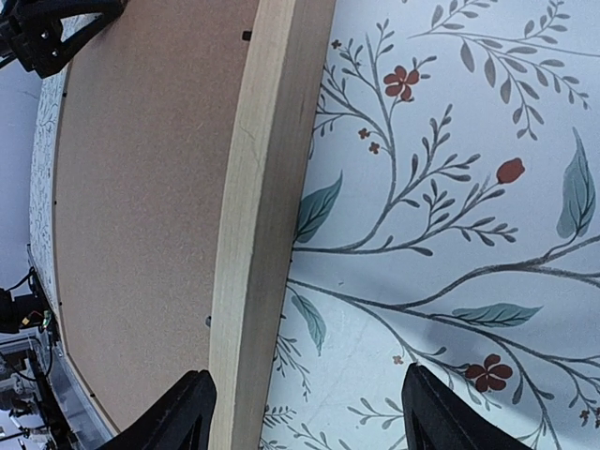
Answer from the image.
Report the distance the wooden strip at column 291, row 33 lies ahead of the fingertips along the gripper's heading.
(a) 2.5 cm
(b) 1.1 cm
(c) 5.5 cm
c
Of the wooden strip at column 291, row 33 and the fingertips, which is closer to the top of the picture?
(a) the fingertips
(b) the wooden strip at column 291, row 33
b
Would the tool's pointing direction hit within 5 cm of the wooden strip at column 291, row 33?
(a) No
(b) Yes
a
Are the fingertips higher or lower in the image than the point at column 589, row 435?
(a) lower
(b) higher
b
